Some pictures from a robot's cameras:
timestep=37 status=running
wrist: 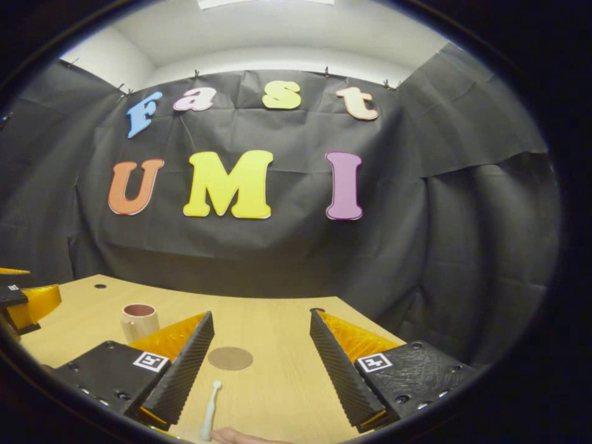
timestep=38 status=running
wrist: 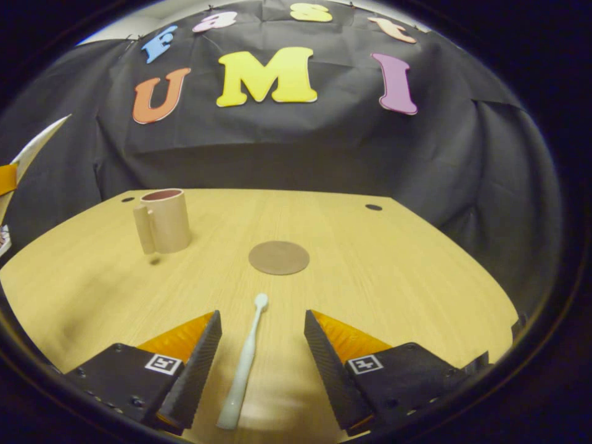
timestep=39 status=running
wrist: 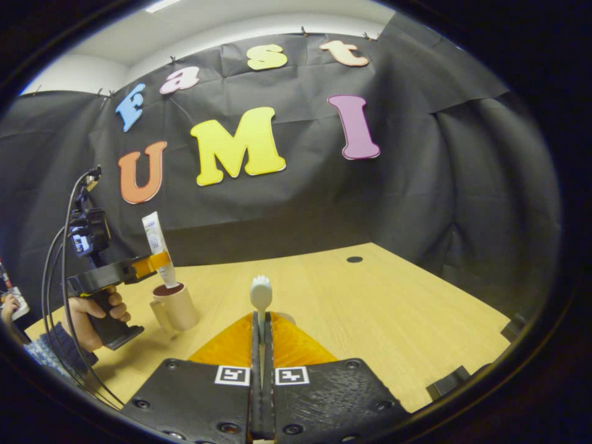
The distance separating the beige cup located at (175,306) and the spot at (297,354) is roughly 12.5 inches.
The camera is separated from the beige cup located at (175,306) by 11.2 inches.
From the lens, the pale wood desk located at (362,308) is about 14.1 inches away.
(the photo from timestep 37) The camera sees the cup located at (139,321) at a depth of 9.4 inches.
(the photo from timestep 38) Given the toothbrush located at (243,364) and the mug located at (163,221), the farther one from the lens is the mug.
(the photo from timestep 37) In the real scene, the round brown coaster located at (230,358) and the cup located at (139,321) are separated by 8.4 inches, point to point.
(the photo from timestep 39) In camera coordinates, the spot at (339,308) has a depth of 14.6 inches.
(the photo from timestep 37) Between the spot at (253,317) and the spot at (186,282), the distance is 13.8 inches.
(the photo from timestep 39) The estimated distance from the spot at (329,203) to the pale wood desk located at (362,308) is 18.4 inches.
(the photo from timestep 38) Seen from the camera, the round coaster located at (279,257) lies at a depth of 11.8 inches.
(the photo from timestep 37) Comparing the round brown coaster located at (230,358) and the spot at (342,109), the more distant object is the spot at (342,109).
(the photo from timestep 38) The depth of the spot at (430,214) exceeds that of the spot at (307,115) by 4.1 inches.
